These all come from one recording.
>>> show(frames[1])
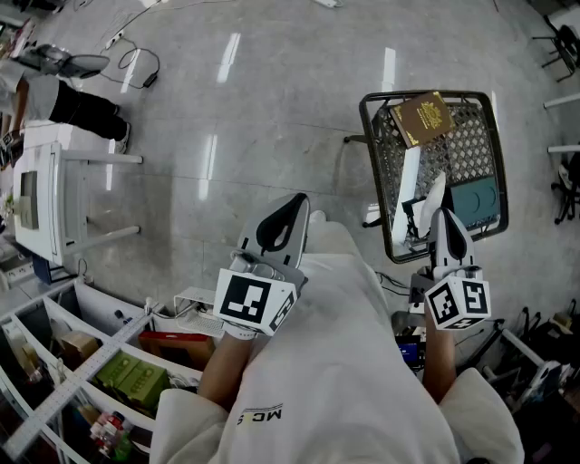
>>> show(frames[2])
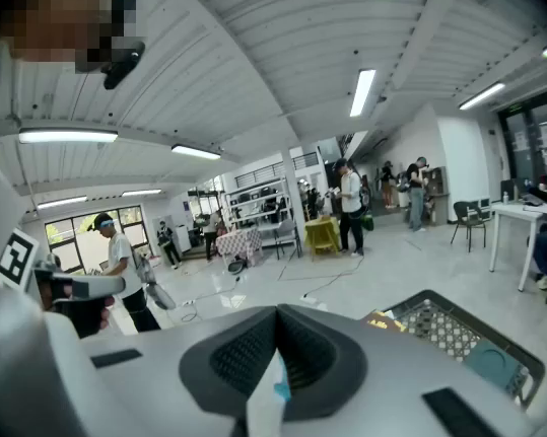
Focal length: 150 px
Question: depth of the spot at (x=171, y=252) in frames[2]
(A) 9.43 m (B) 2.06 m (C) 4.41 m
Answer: C

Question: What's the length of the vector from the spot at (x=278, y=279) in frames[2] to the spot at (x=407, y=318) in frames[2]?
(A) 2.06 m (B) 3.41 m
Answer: A

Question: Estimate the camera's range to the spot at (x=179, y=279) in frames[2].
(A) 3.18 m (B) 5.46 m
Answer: A

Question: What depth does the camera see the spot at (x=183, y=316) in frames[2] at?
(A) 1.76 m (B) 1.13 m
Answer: A

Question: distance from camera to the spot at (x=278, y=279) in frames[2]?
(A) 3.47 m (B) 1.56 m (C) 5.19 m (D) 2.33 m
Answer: D

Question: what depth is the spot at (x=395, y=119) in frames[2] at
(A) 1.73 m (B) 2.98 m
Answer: B

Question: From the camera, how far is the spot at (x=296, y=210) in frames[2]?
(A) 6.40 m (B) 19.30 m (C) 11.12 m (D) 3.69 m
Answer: D

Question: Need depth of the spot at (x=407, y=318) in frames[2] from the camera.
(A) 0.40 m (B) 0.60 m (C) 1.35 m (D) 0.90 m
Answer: A

